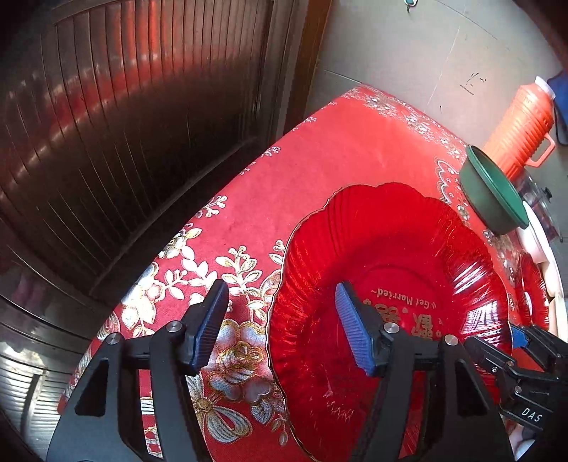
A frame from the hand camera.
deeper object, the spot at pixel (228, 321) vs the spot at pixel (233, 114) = the spot at pixel (233, 114)
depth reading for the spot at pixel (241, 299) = 0.133 meters
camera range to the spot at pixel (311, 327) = 0.126 meters
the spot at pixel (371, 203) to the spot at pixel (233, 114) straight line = 0.446 meters
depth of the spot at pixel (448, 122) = 0.461 meters
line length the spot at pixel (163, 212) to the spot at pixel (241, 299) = 0.362 meters
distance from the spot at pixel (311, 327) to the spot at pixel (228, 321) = 0.051 meters
